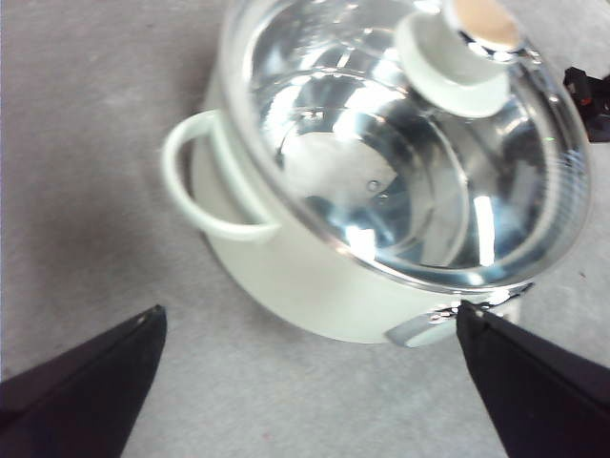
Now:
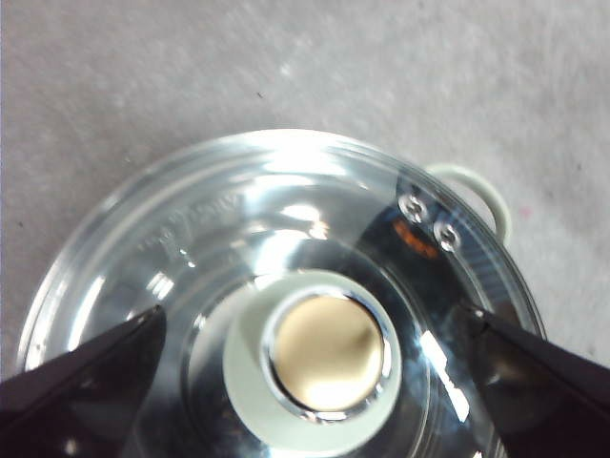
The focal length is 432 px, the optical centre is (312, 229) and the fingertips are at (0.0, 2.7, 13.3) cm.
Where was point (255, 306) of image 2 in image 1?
[425, 18]
